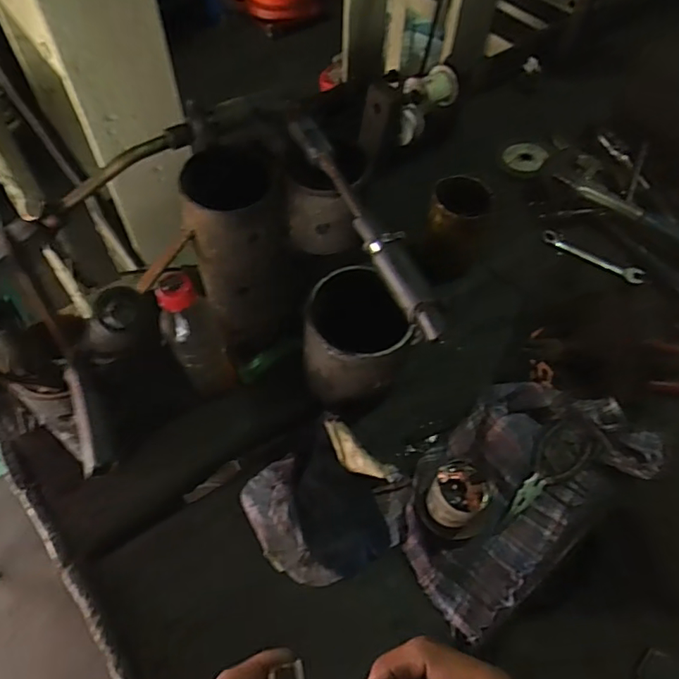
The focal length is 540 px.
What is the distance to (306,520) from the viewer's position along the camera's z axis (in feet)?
1.792

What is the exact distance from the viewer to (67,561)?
0.511 metres

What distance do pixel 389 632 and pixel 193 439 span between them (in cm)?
28.7

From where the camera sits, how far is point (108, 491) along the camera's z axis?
546 mm

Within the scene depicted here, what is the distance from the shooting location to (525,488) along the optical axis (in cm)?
57.8

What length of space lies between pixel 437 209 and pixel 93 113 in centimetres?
43.5

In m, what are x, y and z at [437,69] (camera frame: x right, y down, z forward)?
(0.142, -0.390, 0.773)

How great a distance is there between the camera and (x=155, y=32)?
2.075 feet

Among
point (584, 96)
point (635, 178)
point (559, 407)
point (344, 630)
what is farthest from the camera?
point (584, 96)

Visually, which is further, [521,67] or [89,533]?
[521,67]

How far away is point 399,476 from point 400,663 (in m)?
0.256

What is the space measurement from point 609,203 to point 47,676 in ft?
4.803

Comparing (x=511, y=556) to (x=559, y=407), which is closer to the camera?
(x=511, y=556)

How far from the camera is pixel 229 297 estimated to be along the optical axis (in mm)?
559

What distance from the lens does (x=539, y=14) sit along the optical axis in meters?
1.478

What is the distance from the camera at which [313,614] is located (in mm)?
518

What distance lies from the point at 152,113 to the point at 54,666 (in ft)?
3.969

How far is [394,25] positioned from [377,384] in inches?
51.91

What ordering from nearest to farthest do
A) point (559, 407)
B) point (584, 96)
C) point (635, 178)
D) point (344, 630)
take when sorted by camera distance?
point (344, 630), point (559, 407), point (635, 178), point (584, 96)

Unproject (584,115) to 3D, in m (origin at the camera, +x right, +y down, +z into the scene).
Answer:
(0.412, -0.376, 0.899)

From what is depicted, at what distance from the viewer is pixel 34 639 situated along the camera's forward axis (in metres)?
1.220

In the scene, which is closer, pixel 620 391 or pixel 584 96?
pixel 620 391

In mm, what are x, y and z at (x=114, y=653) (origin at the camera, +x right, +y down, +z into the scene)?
(-200, 279, 475)
